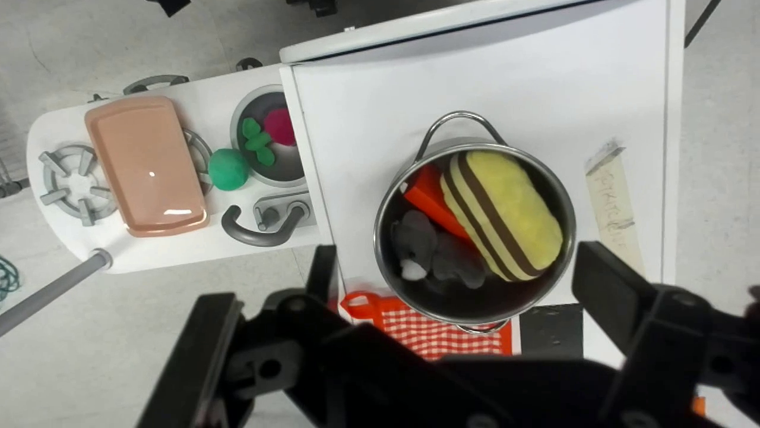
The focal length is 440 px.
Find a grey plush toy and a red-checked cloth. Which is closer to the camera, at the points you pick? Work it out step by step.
Grey plush toy: pixel (431, 250), depth ≈ 29.4 cm
Red-checked cloth: pixel (434, 337), depth ≈ 34.8 cm
Compare the depths: 29.4 < 34.8
Answer: grey plush toy
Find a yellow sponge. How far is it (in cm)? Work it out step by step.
Pixel: (494, 201)
Edge pixels: (462, 153), (543, 271)
Size in pixels = √((543 - 462)² + (271 - 153)²) = 143 px
True size ≈ 8.4 cm
Distance = focal length × true size / size in pixels = 440 × 8.4 / 143 = 25.8 cm
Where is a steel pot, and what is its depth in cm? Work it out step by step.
Pixel: (463, 307)
Edge pixels: (397, 175), (550, 290)
Size in pixels = √((550 - 397)² + (290 - 175)²) = 191 px
True size ≈ 12.2 cm
Distance = focal length × true size / size in pixels = 440 × 12.2 / 191 = 28.1 cm
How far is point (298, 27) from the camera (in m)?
1.033
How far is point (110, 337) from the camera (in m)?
1.414
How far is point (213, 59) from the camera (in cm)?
107.4
